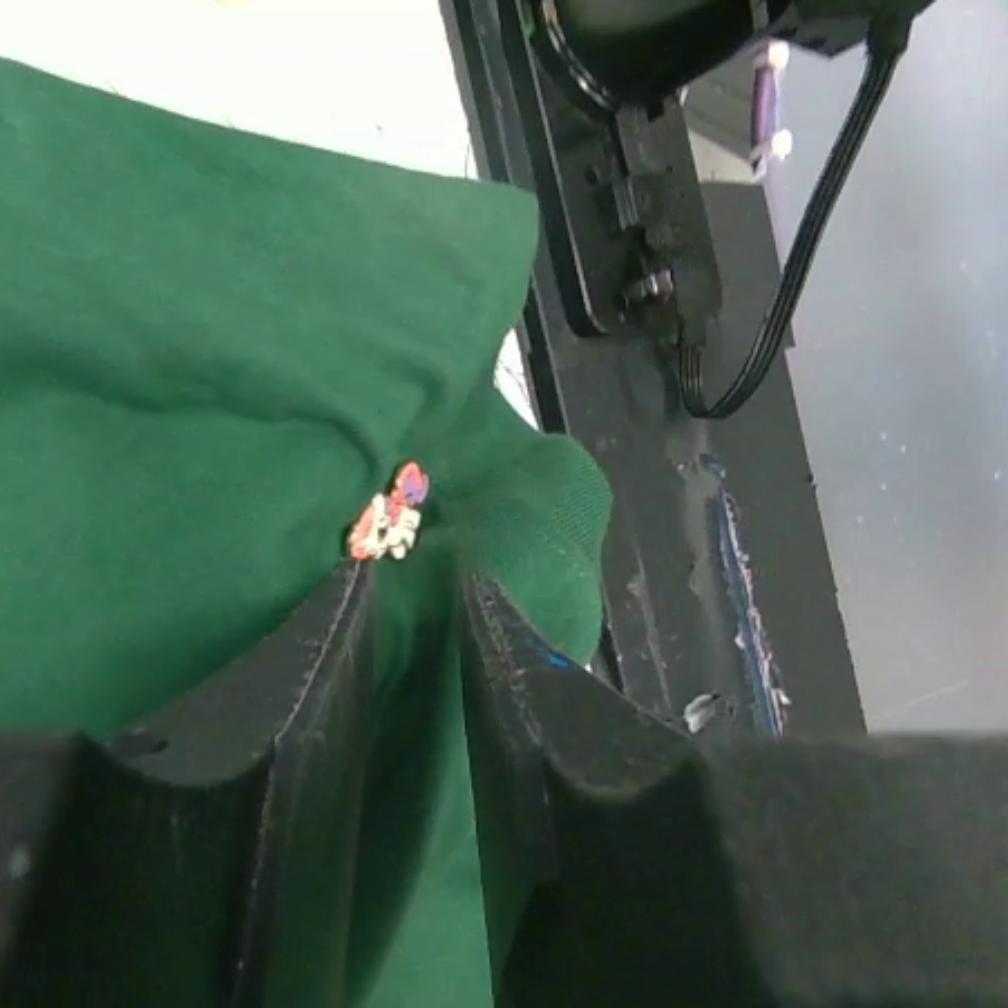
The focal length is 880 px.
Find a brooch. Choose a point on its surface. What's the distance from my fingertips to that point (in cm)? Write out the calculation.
Where the fingertips would meet: pixel (414, 585), depth ≈ 14.9 cm
Brooch: pixel (387, 526), depth ≈ 16.8 cm
Ahead = object depth − fingertip depth = 16.8 − 14.9 = 1.9 cm
Right of the fingertips ≈ -0.5 cm
Down from the fingertips ≈ -0.9 cm
Total distance = √(ahead² + right² + down²) = √(1.9² + (-0.5)² + (-0.9)²) = 2.2 cm
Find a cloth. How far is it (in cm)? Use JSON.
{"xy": [86, 358], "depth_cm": 13.4}
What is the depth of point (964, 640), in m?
0.393
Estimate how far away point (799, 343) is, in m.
0.342
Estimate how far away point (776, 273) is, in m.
0.334
